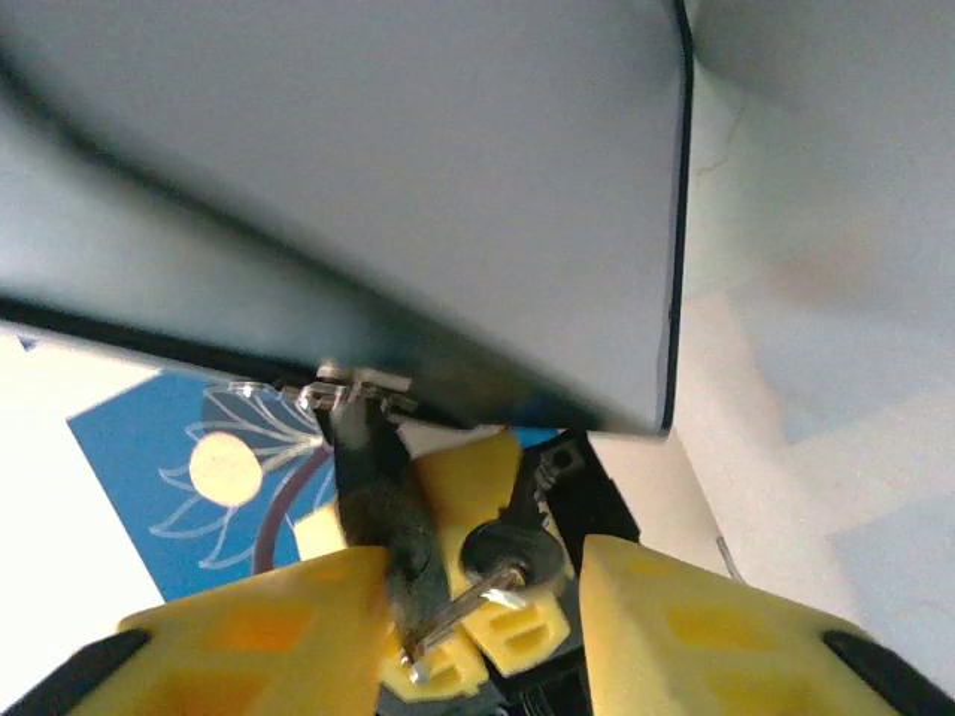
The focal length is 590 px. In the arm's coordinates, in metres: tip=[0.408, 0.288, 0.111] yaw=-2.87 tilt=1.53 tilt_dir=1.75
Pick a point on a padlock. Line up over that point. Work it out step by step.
Padlock: pixel (385, 522)
Spot straight below the gripper: (482, 568)
Error right in the image ≈ -0.010 m
Error up in the image ≈ -0.007 m (measured parallel to the ground, though from here the point appears above the landing spot)
Image right, in the arm's axes = (cos(yaw), sin(yaw)) = (cos(-2.87), sin(-2.87)) = (-0.963, -0.268)
Image up, in the arm's axes = (-sin(yaw), cos(yaw)) = (0.268, -0.963)
Move = error right × image right + error up × image up = -0.010 × (-0.963, -0.268) + (-0.007) × (0.268, -0.963) = (0.008, 0.009) m
New position = tip + move = (0.408, 0.288) + (0.008, 0.009) = (0.416, 0.297) m
Length of the move = √(0.008² + 0.009²) = 0.012 m
Lined up already (within 0.02 m)? 0.012 < 0.02, so yes
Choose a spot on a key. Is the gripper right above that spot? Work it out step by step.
Key: pixel (508, 557)
Spot straight below the gripper: (482, 568)
Error right in the image ≈ 0.011 m
Error up in the image ≈ -0.014 m
Image right, in the arm's axes = (cos(yaw), sin(yaw)) = (cos(-2.87), sin(-2.87)) = (-0.963, -0.268)
Image up, in the arm's axes = (-sin(yaw), cos(yaw)) = (0.268, -0.963)
Move = error right × image right + error up × image up = 0.011 × (-0.963, -0.268) + (-0.014) × (0.268, -0.963) = (-0.014, 0.011) m
New position = tip + move = (0.408, 0.288) + (-0.014, 0.011) = (0.394, 0.299) m
Length of the move = √((-0.014)² + 0.011²) = 0.018 m
Lined up (within 0.02 m)? 0.018 < 0.02, so yes
